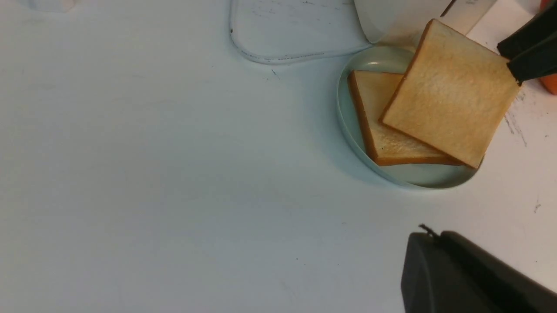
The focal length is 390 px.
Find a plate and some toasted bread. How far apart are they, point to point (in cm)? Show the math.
Plate: at (380, 59), depth: about 47.5 cm
Toasted bread: at (457, 90), depth: about 41.1 cm
Difference in the image plane: about 8.1 cm
Depth difference = 47.5 - 41.1 = 6.4 cm
Total distance = sqrt(difference in the image plane^2 + depth difference^2) = sqrt(8.1^2 + 6.4^2) = 10.3 cm
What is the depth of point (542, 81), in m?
0.57
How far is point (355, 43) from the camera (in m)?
0.50
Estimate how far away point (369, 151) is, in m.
0.41
